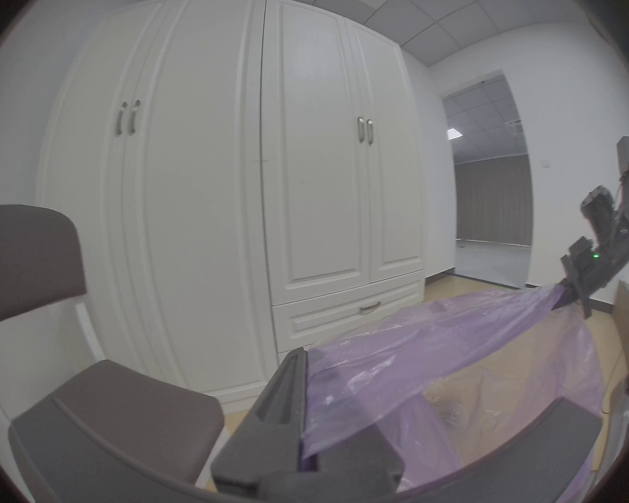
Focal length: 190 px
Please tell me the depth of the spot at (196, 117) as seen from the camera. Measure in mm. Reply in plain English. I'd say 396 mm.
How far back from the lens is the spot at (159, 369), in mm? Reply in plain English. Approximately 409 mm.
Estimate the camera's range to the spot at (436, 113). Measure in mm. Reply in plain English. The camera is 1733 mm from the spot at (436, 113).
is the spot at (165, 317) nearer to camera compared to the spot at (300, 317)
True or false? True.
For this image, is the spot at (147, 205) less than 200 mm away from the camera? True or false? False.
